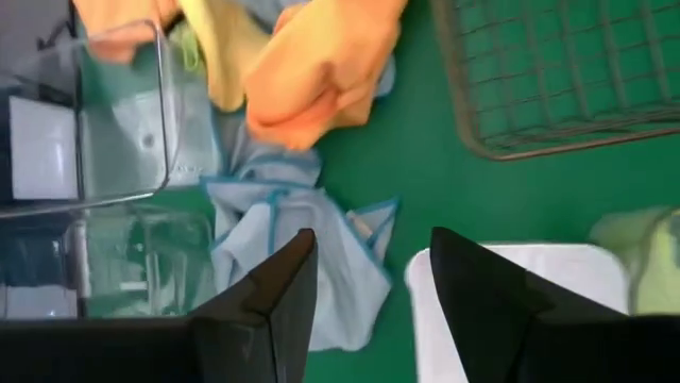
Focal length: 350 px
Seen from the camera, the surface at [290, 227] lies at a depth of 14 in.
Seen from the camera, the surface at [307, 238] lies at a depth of 4 in.
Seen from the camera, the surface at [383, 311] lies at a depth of 14 in.
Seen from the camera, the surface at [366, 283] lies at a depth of 13 in.
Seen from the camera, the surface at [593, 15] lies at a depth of 12 in.
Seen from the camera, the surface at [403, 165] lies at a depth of 14 in.
